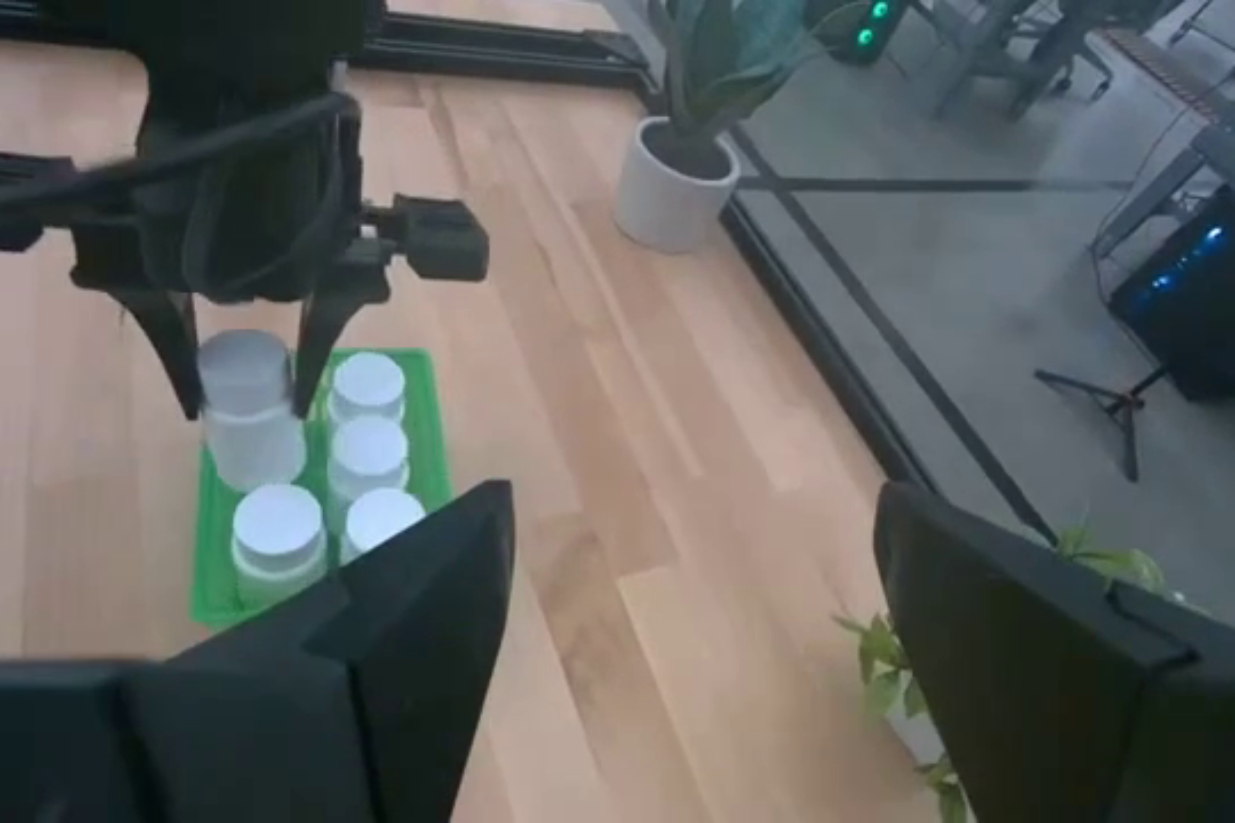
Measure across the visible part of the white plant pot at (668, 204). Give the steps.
Physical size ≈ 8.7 cm
Edges: (623, 168), (718, 209)
Size in the image = √((718 - 623)² + (209 - 168)²) = 103 px
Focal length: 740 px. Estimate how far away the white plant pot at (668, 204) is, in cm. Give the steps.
Depth = focal length · physical size / size in the image = 740 · 8.7 / 103 = 62.5 cm
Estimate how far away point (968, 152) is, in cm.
327.5
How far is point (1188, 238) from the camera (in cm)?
267.8
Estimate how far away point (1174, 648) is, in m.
0.061
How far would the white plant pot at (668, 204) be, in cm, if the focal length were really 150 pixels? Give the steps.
Depth = focal length · physical size / size in the image = 150 · 8.7 / 103 = 12.7 cm
